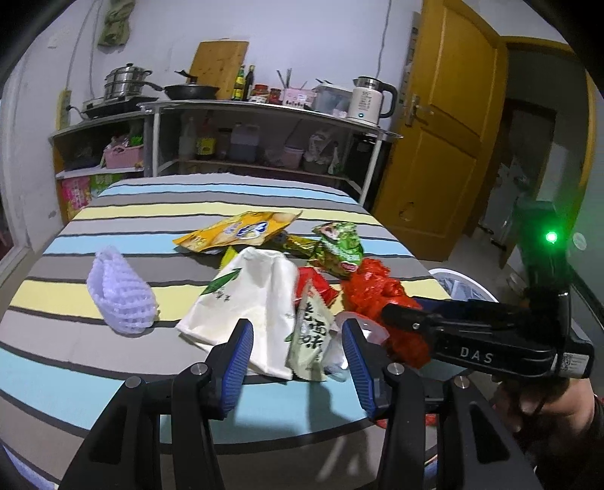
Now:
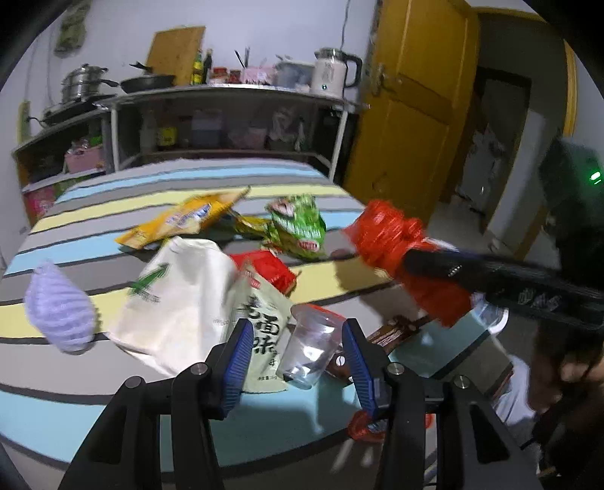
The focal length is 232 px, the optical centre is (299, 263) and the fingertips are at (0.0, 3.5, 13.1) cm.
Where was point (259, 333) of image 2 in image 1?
[311, 332]
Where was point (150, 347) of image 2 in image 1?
[218, 339]
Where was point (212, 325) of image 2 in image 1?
[284, 320]
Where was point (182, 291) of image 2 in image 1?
[250, 293]
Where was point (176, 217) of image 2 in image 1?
[234, 229]
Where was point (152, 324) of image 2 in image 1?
[222, 319]
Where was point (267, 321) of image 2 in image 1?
[317, 324]
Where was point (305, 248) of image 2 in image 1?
[345, 269]
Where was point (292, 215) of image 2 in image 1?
[336, 239]
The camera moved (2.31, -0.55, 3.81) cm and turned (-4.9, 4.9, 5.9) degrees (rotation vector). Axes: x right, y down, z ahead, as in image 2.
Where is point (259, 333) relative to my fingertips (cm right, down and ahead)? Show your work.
Same point in image 1: (311, 332)
Lens distortion: small
With the camera's turn undone = (311, 332) rotated by (4.9, -4.9, -5.9) degrees = (297, 310)
Shift in x = 297 - 259 = 38 px
Pixels from centre = 297 - 299 = -2 px
Depth = (focal length * move right - pixels from centre * move ahead) / shift = (232 * 2.31 - (-2) * 3.81) / 38 = (535.92 - (-7.62)) / 38 = 543.54 / 38 = 14.3 cm
Right of the camera ~ -2.6 cm
Down from the camera ~ 4.5 cm
Offset = (right, down, depth) - fingertips = (-2.6, 4.5, 14.3) - (0.0, 3.5, 13.1) = (-2.6, 1.0, 1.2) cm
Between the fingers? maybe
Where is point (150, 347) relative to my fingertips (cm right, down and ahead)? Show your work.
Same point in image 1: (218, 339)
Lens distortion: too large to triangulate
Estimated depth ~ 11.5 cm
Right of the camera ~ -9.2 cm
Down from the camera ~ 5.2 cm
Offset = (right, down, depth) - fingertips = (-9.2, 5.2, 11.5) - (0.0, 3.5, 13.1) = (-9.2, 1.7, -1.6) cm
Between the fingers? no
